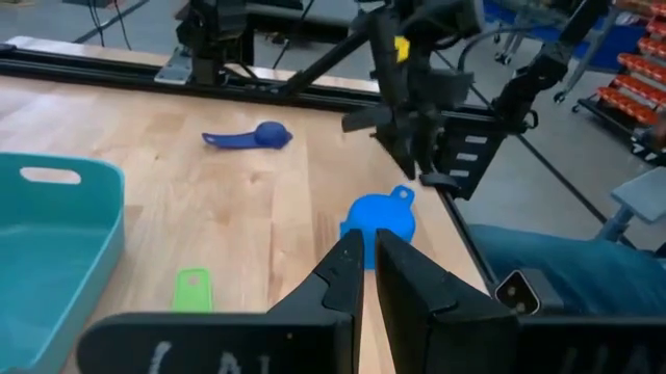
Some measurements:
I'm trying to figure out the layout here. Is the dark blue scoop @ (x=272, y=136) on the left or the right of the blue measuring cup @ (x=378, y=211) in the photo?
Left

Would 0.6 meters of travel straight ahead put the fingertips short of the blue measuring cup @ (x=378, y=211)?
No

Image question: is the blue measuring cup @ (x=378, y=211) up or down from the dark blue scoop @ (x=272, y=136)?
Down

